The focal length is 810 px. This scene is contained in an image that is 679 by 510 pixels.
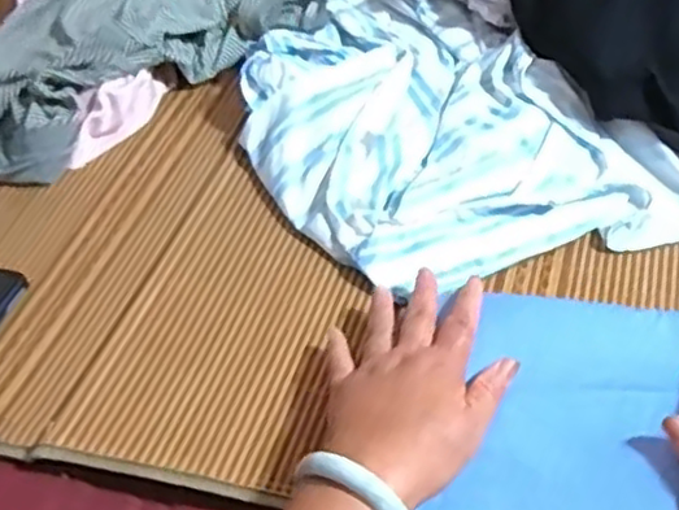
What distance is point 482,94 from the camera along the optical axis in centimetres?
66.8

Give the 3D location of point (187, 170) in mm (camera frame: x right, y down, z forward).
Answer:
(-125, -71, 720)

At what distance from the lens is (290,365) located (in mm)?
576

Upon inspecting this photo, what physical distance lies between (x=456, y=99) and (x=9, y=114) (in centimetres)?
38.9

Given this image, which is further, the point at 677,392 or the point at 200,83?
the point at 200,83

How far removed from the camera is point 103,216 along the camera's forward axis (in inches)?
27.79

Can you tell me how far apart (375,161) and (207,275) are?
6.23 inches

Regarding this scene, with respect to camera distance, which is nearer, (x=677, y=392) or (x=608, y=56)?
(x=677, y=392)

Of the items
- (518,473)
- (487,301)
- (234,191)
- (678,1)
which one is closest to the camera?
(518,473)

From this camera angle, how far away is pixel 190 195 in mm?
698

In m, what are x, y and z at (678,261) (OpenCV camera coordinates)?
(0.252, 0.005, 0.575)

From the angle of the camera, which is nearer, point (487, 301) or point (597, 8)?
point (487, 301)

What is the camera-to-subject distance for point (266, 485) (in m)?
0.513

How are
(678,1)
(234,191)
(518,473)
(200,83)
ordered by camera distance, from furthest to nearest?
(200,83), (234,191), (678,1), (518,473)

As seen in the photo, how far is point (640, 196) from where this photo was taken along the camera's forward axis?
596 millimetres

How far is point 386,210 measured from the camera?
2.049ft

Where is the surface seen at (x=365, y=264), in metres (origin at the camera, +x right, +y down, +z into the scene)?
(0.021, 0.007, 0.606)

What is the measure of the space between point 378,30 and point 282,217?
0.258 meters

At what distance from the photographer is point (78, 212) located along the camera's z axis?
0.715 meters

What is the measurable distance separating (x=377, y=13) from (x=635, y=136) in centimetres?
31.8

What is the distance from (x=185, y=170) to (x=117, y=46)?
141mm

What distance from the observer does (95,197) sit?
0.726 m

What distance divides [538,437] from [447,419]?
6.8 centimetres
